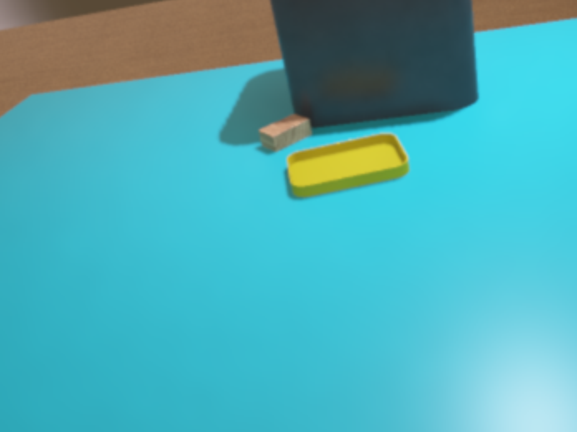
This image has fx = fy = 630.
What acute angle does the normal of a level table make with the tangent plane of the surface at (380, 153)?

around 89°

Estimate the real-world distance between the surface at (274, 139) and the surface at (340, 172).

around 12.8 centimetres

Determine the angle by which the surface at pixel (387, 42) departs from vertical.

around 0°

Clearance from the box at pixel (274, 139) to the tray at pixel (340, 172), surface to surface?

around 5.1 centimetres

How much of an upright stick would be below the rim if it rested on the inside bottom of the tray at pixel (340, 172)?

around 1.4 centimetres

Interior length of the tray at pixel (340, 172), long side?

around 14.0 centimetres

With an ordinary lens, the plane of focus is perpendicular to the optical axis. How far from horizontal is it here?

around 59°

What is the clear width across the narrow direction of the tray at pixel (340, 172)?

around 9.4 centimetres

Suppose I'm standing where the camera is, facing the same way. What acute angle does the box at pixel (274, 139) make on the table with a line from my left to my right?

around 35°

